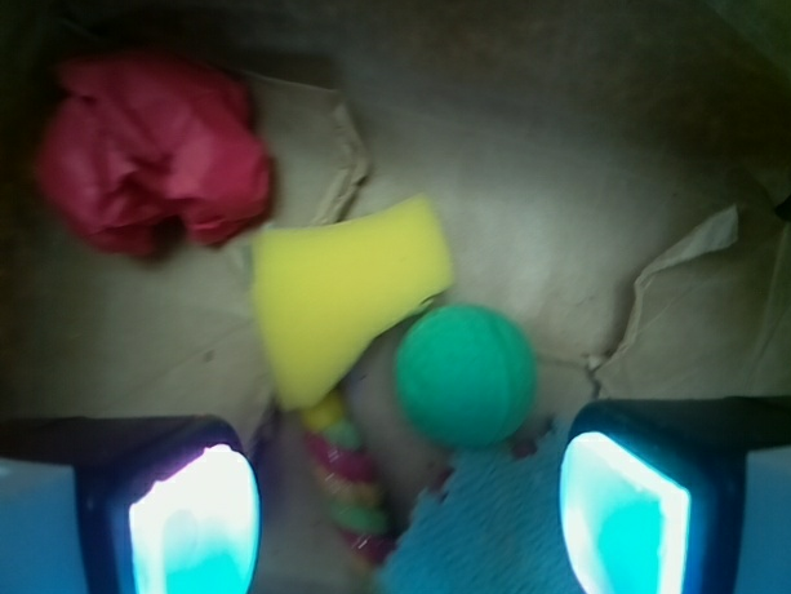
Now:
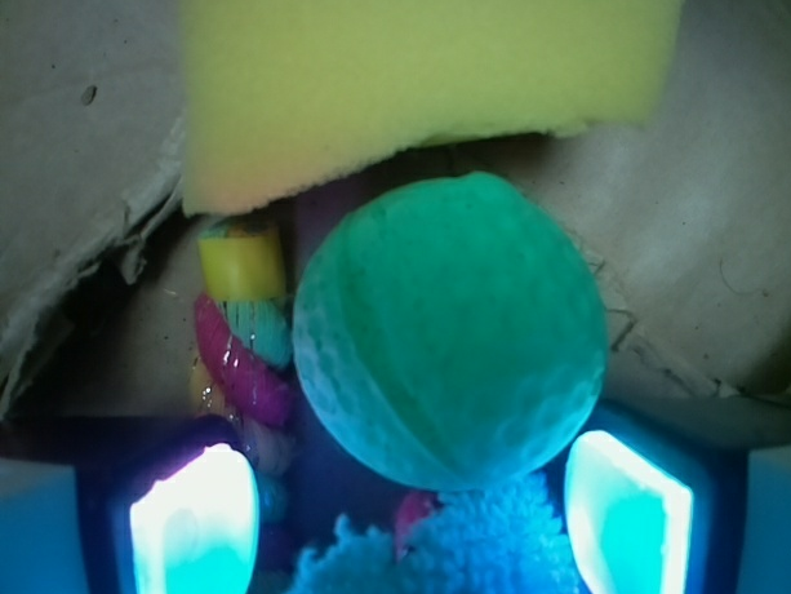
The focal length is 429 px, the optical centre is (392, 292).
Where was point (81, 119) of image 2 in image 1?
[210, 367]
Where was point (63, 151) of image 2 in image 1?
[207, 386]
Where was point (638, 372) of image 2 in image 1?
[540, 376]
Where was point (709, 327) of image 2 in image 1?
[569, 336]
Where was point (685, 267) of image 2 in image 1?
[539, 313]
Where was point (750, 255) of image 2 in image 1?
[574, 290]
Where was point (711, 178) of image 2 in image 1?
[532, 262]
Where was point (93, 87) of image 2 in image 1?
[210, 350]
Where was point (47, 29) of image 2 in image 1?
[171, 329]
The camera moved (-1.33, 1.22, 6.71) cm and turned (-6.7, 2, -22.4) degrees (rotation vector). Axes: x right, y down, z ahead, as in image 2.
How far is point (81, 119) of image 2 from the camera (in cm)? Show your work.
In image 1: (210, 367)
Lens distortion: too large to triangulate
Depth ≈ 6.6 cm
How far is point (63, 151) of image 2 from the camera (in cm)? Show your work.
In image 1: (207, 386)
Lens distortion: too large to triangulate
Depth ≈ 6.6 cm
